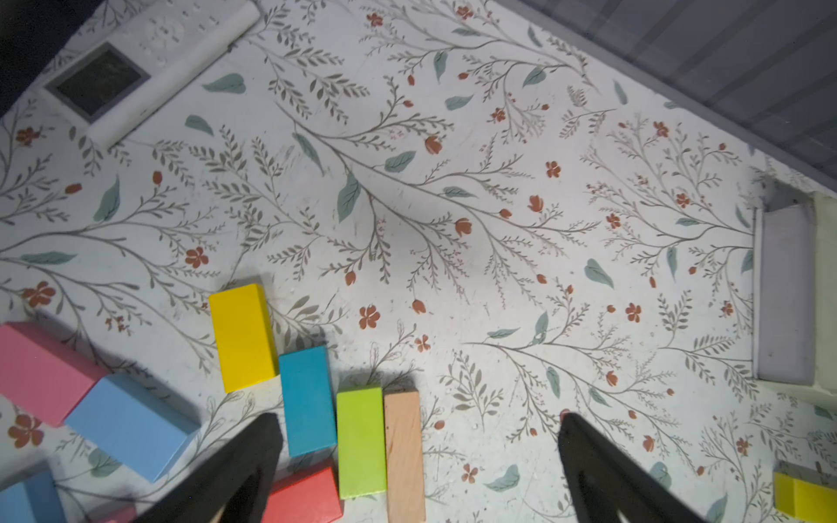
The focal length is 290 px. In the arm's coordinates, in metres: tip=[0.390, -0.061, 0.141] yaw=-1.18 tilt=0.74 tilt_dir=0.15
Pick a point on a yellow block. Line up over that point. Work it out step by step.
Yellow block: at (241, 338)
Going straight down, the gripper lands at: (382, 377)
Gap right in the picture ≈ -0.094 m
Gap up in the picture ≈ 0.027 m
Picture right, in the arm's axes = (cos(yaw), sin(yaw)) = (cos(-1.18), sin(-1.18)) = (0.381, -0.925)
Picture up, in the arm's axes = (-sin(yaw), cos(yaw)) = (0.925, 0.381)
Move = gap right × picture right + gap up × picture up = -0.094 × (0.381, -0.925) + 0.027 × (0.925, 0.381) = (-0.011, 0.097) m
New position = tip + move = (0.390, -0.061) + (-0.011, 0.097) = (0.379, 0.036) m
Distance to move = √((-0.011)² + 0.097²) = 0.098 m
Lined up before moving (within 0.02 m)? 0.098 ≥ 0.02, so no
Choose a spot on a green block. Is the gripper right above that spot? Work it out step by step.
Green block: at (360, 441)
Going straight down, the gripper lands at: (382, 377)
Gap right in the picture ≈ -0.014 m
Gap up in the picture ≈ -0.035 m
Picture right, in the arm's axes = (cos(yaw), sin(yaw)) = (cos(-1.18), sin(-1.18)) = (0.381, -0.925)
Picture up, in the arm's axes = (-sin(yaw), cos(yaw)) = (0.925, 0.381)
Move = gap right × picture right + gap up × picture up = -0.014 × (0.381, -0.925) + (-0.035) × (0.925, 0.381) = (-0.038, 0.000) m
New position = tip + move = (0.390, -0.061) + (-0.038, 0.000) = (0.352, -0.061) m
Distance to move = √((-0.038)² + 0.000²) = 0.038 m
Lined up (within 0.02 m)? 0.038 ≥ 0.02, so no
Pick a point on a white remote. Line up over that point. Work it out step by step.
White remote: at (150, 63)
Going straight down, the gripper lands at: (382, 377)
Gap right in the picture ≈ -0.174 m
Gap up in the picture ≈ 0.208 m
Picture right, in the arm's axes = (cos(yaw), sin(yaw)) = (cos(-1.18), sin(-1.18)) = (0.381, -0.925)
Picture up, in the arm's axes = (-sin(yaw), cos(yaw)) = (0.925, 0.381)
Move = gap right × picture right + gap up × picture up = -0.174 × (0.381, -0.925) + 0.208 × (0.925, 0.381) = (0.126, 0.240) m
New position = tip + move = (0.390, -0.061) + (0.126, 0.240) = (0.516, 0.179) m
Distance to move = √(0.126² + 0.240²) = 0.271 m
Lined up before moving (within 0.02 m)? 0.271 ≥ 0.02, so no
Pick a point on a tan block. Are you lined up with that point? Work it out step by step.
Tan block: at (403, 455)
Going straight down, the gripper lands at: (382, 377)
Gap right in the picture ≈ 0.014 m
Gap up in the picture ≈ -0.045 m
Picture right, in the arm's axes = (cos(yaw), sin(yaw)) = (cos(-1.18), sin(-1.18)) = (0.381, -0.925)
Picture up, in the arm's axes = (-sin(yaw), cos(yaw)) = (0.925, 0.381)
Move = gap right × picture right + gap up × picture up = 0.014 × (0.381, -0.925) + (-0.045) × (0.925, 0.381) = (-0.036, -0.030) m
New position = tip + move = (0.390, -0.061) + (-0.036, -0.030) = (0.354, -0.091) m
Distance to move = √((-0.036)² + (-0.030)²) = 0.047 m
Lined up (within 0.02 m)? 0.047 ≥ 0.02, so no
